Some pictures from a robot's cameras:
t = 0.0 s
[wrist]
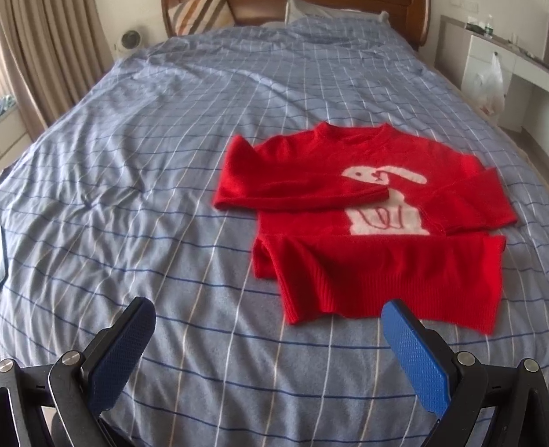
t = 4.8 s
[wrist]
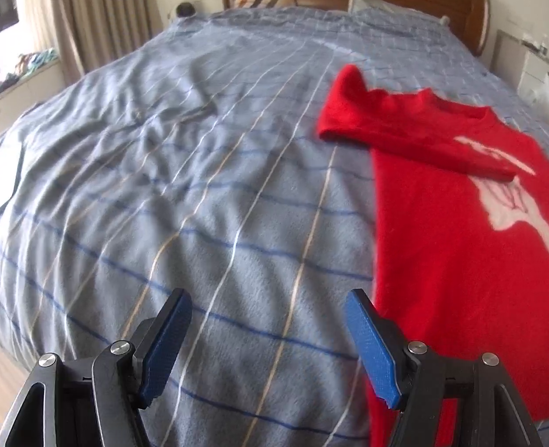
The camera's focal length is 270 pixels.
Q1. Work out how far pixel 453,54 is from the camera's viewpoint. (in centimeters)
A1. 82.6 centimeters

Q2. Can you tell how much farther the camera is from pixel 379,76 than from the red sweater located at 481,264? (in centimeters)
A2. 30.1 centimeters

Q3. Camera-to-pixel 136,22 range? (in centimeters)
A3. 151.1 centimeters

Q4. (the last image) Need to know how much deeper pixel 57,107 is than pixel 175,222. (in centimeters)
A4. 20.9 centimeters

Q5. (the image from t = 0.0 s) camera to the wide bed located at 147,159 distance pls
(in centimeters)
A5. 47.2 centimeters

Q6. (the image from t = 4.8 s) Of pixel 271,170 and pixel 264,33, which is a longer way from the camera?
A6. pixel 264,33

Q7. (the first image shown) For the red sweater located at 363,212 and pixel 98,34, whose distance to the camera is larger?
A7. pixel 98,34

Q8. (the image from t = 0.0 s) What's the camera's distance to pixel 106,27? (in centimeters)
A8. 151.2 centimeters

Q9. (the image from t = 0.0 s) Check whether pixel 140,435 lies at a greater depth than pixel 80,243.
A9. no

